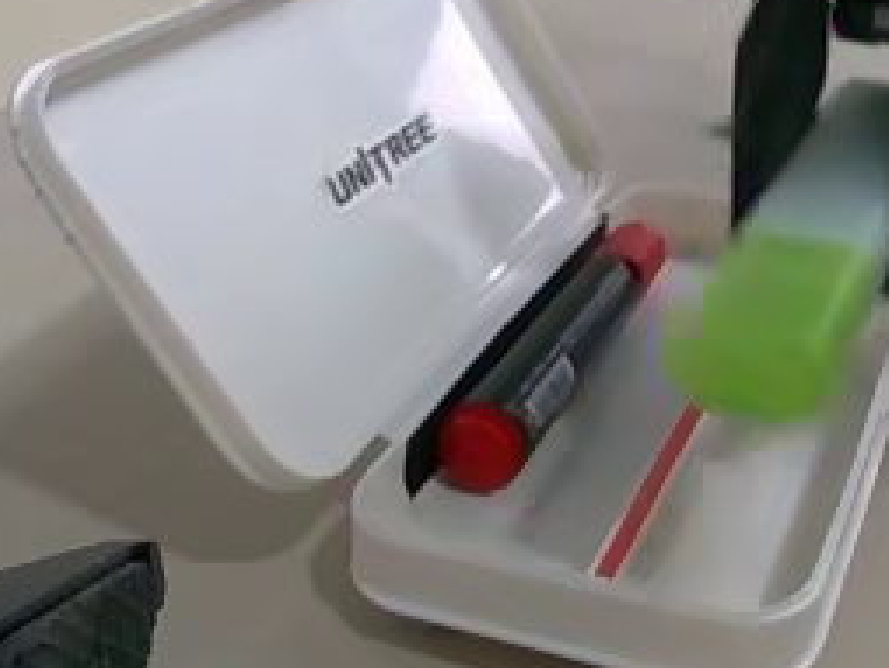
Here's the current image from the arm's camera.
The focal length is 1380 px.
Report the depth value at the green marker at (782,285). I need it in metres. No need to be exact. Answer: 0.25 m.
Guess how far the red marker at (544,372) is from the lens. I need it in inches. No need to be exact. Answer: 11 in.
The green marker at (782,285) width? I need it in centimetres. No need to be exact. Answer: 3 cm.
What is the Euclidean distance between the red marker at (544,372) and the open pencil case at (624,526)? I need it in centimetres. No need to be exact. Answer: 4 cm.
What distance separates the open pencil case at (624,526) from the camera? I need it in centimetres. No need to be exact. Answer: 27 cm.
